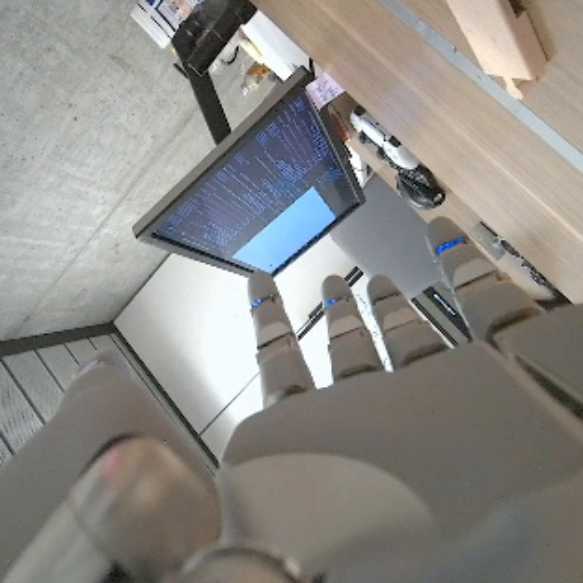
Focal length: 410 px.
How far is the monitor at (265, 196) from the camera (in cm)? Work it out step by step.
Actual size ≈ 36.5 cm
Edges: (199, 260), (335, 130)
Size in pixels = sqrt((335 - 199)^2 + (260 - 130)^2) = 188 px
Distance = focal length * actual size / size in pixels = 410 * 36.5 / 188 = 79.6 cm
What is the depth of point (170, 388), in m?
2.52
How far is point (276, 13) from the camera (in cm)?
55.3
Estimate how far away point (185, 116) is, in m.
1.73
